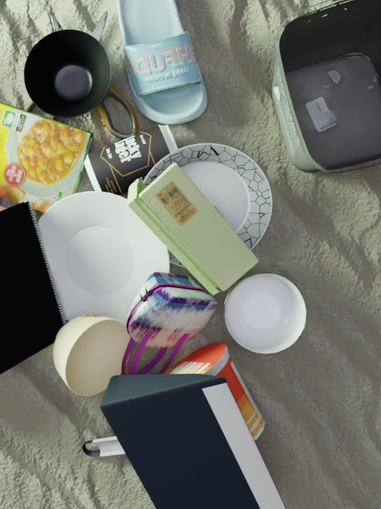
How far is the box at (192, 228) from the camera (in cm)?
98.7
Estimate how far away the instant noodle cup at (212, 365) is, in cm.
100.0
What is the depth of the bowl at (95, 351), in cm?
102.9
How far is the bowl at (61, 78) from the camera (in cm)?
102.4
